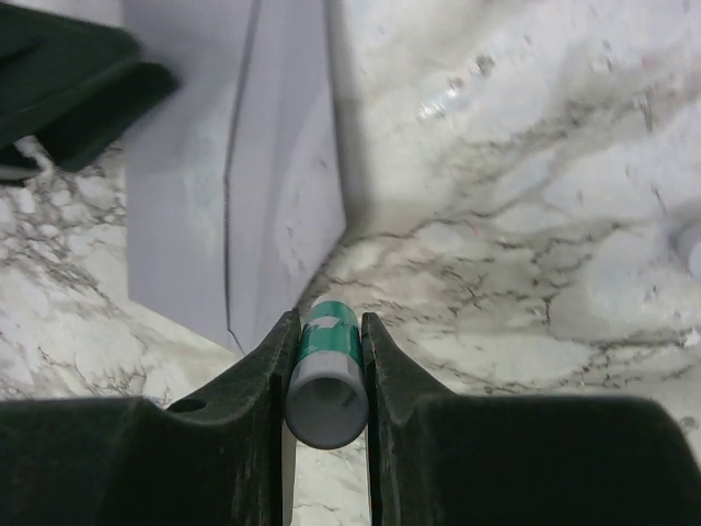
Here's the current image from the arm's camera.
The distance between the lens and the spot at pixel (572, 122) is 16.3 cm.
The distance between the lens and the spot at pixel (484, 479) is 3.0 cm.
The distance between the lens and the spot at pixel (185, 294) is 28.6 cm.
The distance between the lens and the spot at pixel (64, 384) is 39.7 cm.
